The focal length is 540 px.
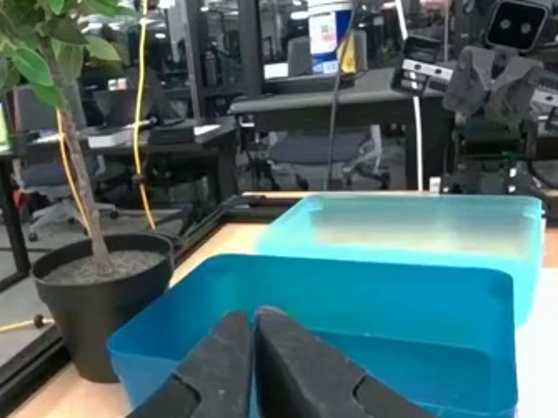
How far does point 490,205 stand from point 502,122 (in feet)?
0.406

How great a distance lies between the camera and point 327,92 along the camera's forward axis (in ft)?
3.768

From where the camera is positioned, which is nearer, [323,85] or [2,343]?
[323,85]

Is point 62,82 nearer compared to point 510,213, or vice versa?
point 62,82

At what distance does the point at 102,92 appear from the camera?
119.01 inches

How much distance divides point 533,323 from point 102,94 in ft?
9.551

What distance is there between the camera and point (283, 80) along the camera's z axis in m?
1.233

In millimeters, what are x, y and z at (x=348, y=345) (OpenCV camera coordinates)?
(59, 118, 472)

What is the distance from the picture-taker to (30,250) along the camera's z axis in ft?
11.418

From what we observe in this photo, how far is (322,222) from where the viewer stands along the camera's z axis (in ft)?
2.334

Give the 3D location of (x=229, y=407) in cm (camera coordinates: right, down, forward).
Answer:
(-0.6, 2.4, 6.5)

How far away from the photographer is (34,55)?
1.084 ft

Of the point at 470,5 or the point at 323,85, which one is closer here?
the point at 470,5

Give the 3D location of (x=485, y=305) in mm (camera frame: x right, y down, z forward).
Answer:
(159, 76, 444)

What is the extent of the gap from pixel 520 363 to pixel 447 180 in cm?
38.4

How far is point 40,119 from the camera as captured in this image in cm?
267.4

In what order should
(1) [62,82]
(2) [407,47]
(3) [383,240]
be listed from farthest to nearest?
1. (3) [383,240]
2. (2) [407,47]
3. (1) [62,82]

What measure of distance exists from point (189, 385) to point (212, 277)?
0.442 meters

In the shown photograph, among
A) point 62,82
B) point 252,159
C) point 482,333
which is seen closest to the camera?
point 62,82

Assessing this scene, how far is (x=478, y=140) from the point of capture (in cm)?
70.5

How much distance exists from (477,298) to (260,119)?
76.9 cm

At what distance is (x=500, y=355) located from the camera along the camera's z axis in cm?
39.7

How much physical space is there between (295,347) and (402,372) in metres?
0.369
